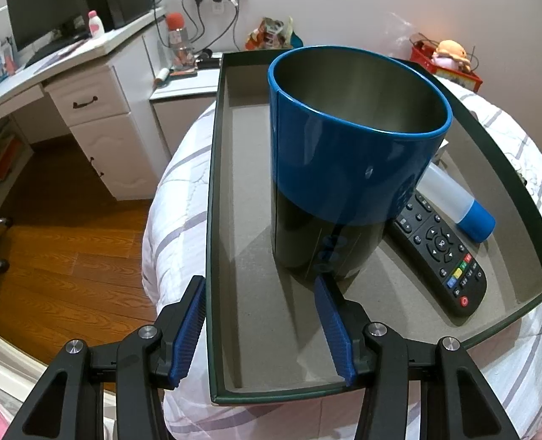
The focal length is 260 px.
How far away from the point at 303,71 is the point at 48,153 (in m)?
2.08

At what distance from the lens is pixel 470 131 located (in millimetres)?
184

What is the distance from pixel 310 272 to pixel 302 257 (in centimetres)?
1.5

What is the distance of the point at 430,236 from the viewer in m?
0.15

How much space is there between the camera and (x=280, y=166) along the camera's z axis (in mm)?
90

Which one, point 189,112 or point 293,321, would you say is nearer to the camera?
point 293,321

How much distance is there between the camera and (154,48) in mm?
776

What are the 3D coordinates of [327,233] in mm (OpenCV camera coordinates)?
(22, 5, 99)

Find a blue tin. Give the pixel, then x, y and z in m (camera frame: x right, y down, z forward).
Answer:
[349,156], at (0.021, -0.017, 0.065)

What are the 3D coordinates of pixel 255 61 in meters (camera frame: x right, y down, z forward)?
(-0.014, -0.162, 0.230)

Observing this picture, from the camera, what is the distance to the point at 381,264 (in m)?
0.16

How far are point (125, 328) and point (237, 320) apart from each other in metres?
0.84

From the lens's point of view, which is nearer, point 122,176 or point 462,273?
point 462,273

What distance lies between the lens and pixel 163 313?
85 mm

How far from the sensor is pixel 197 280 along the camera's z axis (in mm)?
108

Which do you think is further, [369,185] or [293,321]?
[293,321]

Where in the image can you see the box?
[222, 199]

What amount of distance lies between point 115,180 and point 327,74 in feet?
3.56

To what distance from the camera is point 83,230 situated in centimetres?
97.2
